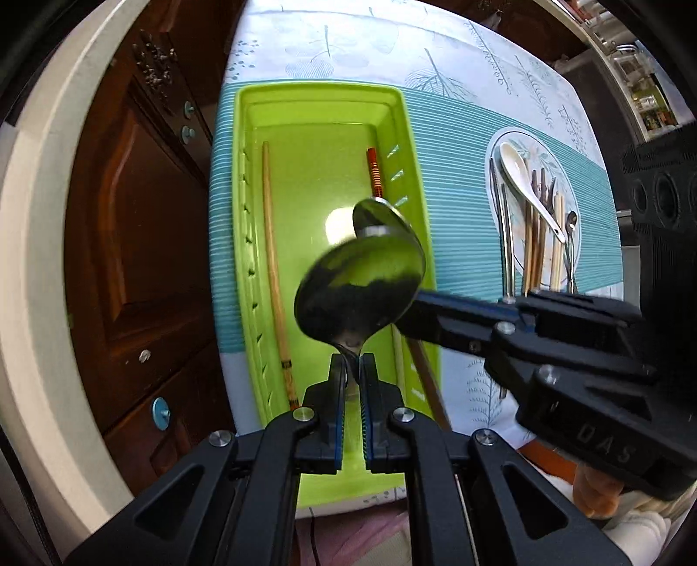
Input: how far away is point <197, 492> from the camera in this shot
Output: Approximately 43 millimetres.
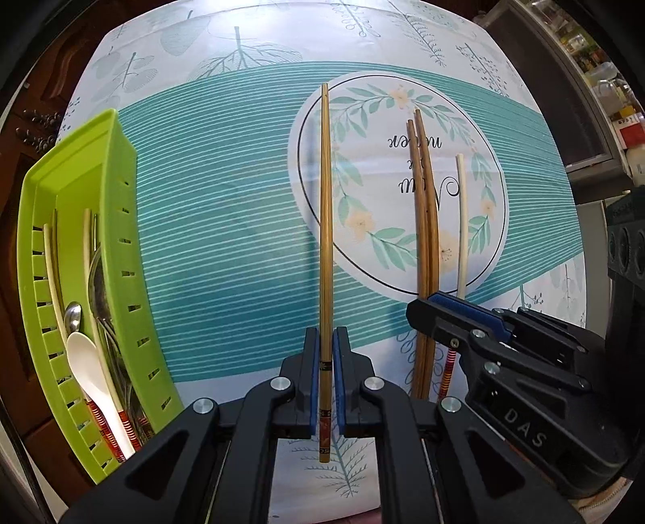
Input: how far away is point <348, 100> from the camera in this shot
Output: Approximately 160 millimetres.
